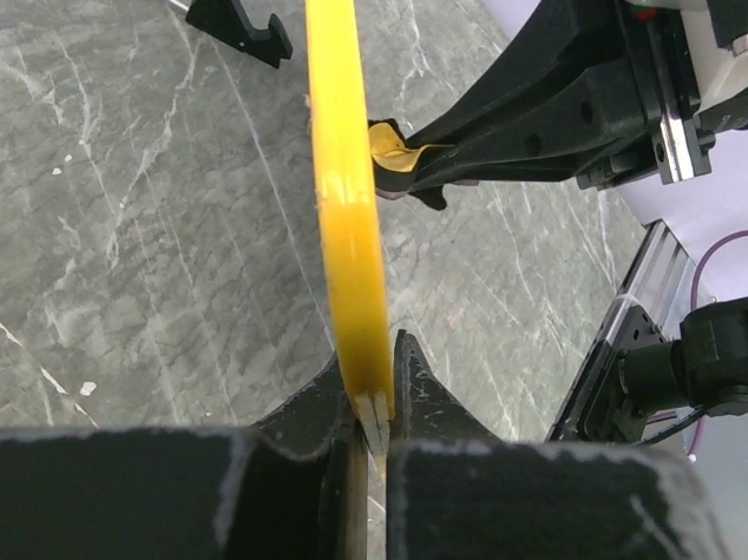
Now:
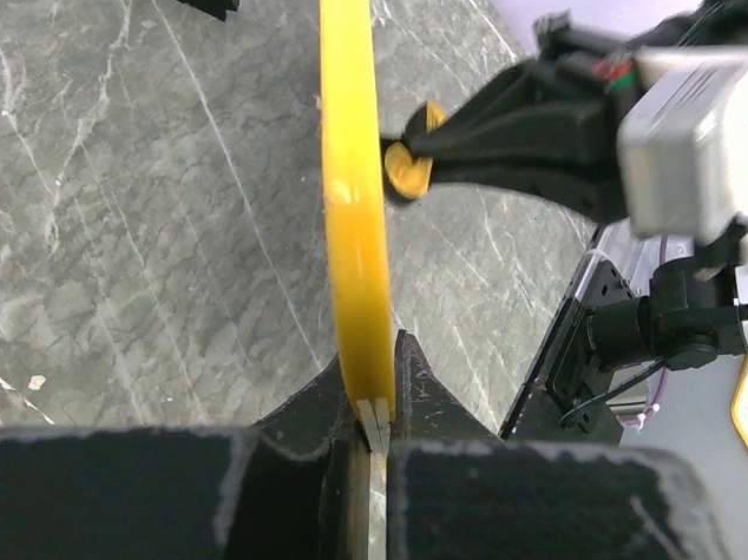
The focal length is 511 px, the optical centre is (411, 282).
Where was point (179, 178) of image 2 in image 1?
[230, 206]
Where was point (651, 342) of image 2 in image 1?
[688, 388]
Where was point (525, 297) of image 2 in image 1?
[556, 337]
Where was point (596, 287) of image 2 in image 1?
[627, 331]
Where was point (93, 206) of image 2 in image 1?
[151, 228]
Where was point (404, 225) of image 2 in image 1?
[437, 261]
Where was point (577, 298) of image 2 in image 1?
[608, 342]
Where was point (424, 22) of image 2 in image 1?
[460, 75]
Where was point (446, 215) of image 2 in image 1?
[478, 253]
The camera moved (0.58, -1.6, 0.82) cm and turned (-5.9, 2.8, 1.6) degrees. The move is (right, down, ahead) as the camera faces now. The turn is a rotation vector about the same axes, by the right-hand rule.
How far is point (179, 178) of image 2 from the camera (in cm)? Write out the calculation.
Match in image 1: (230, 206)
Lens distortion: small
Corrected for the turn = (230, 206) rotated by (5.9, -2.8, -1.6) degrees = (194, 155)
Disparity in y = 155 − 178 = -23 px
Pixels from centre = 155 − 282 = -127 px
Depth = (focal length × move down − pixels from centre × move ahead) ÷ disparity = (511 × (-1.6) − (-127) × 0.82) ÷ (-23) = (-817.6 − (-104.14)) ÷ (-23) = -713.46 ÷ (-23) = 31.0 cm
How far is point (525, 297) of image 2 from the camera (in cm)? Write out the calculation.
Match in image 1: (556, 337)
Lens distortion: small
Corrected for the turn = (556, 337) rotated by (5.9, -2.8, -1.6) degrees = (529, 280)
Disparity in y = 280 − 297 = -17 px
Pixels from centre = 280 − 282 = -2 px
Depth = (focal length × move down − pixels from centre × move ahead) ÷ disparity = (511 × (-1.6) − (-2) × 0.82) ÷ (-17) = (-817.6 − (-1.64)) ÷ (-17) = -815.96 ÷ (-17) = 48.0 cm
